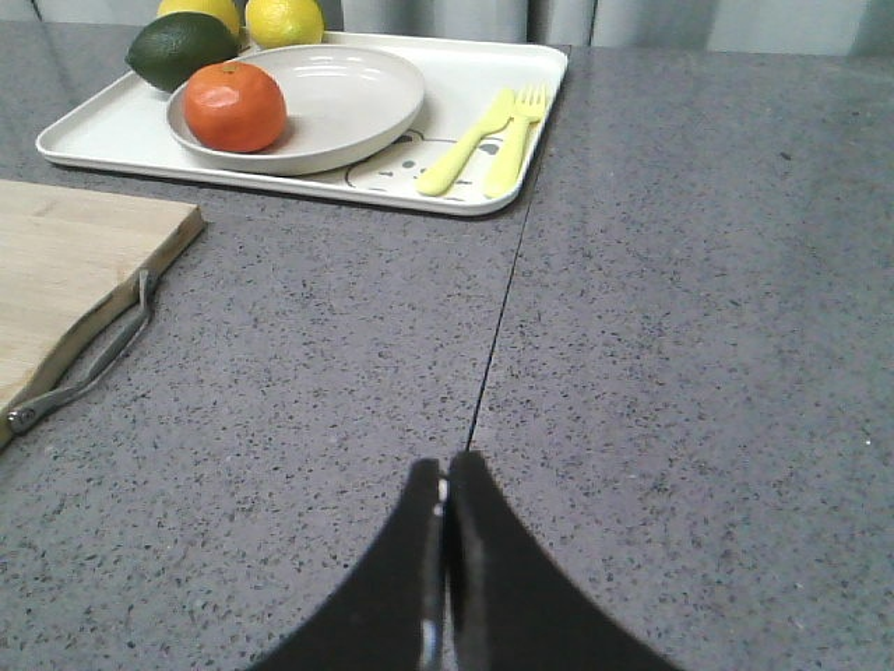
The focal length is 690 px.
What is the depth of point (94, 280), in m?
0.391
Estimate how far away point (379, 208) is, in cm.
46.4
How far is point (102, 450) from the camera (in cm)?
32.1
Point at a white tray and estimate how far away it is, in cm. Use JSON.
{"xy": [119, 133], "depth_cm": 55.7}
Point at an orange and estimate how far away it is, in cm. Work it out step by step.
Location: (233, 104)
Endpoints: (183, 106), (285, 106)
Apparent size = 285 - 183 = 102 px
True size ≈ 6.9 cm
Depth = focal length · true size / apparent size = 690 · 6.9 / 102 = 46.7 cm
